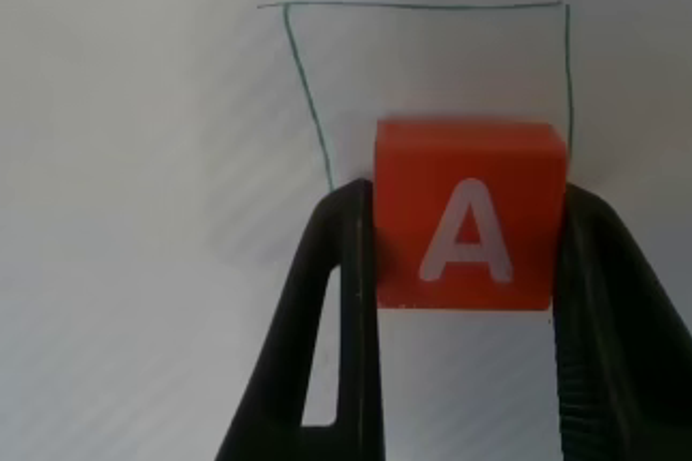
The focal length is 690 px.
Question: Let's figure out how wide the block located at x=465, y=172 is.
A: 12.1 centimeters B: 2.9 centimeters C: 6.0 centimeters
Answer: B: 2.9 centimeters

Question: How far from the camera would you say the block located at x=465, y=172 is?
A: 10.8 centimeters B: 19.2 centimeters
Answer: A: 10.8 centimeters

